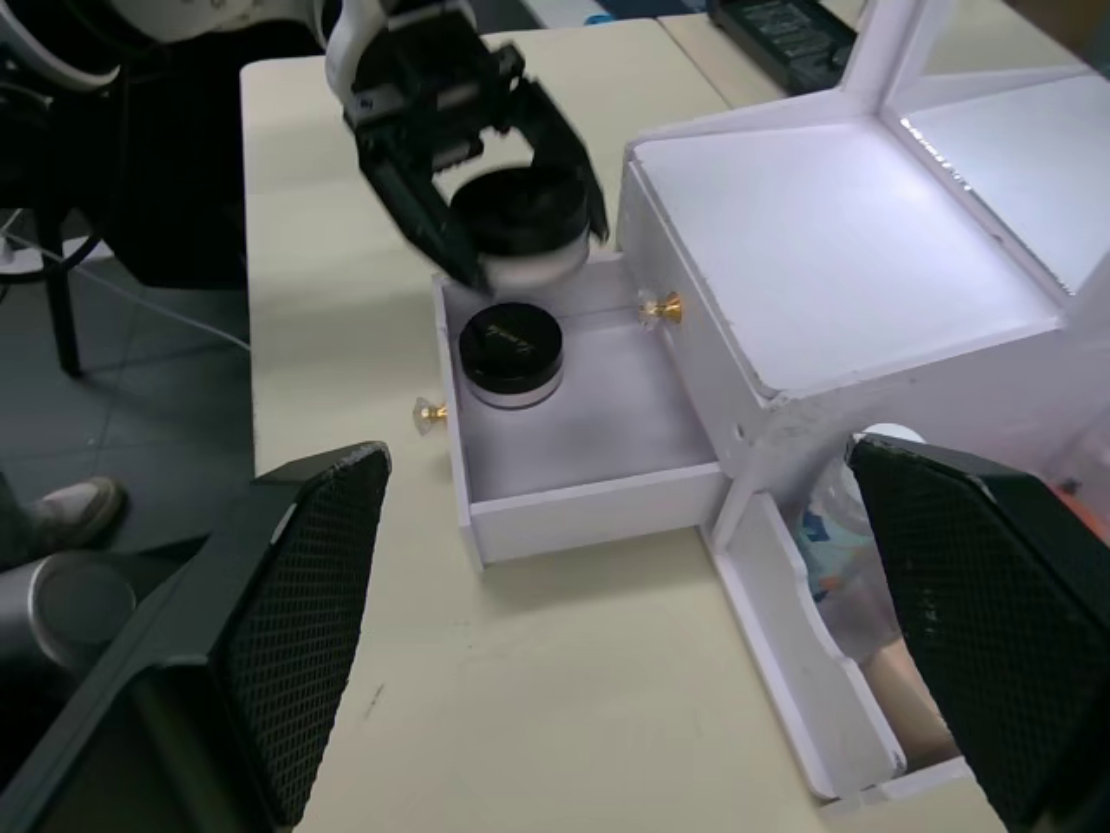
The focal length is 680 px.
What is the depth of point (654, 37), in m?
0.641
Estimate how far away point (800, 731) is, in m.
0.263
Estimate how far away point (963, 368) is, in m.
0.240
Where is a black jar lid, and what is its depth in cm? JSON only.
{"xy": [510, 346], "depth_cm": 33.9}
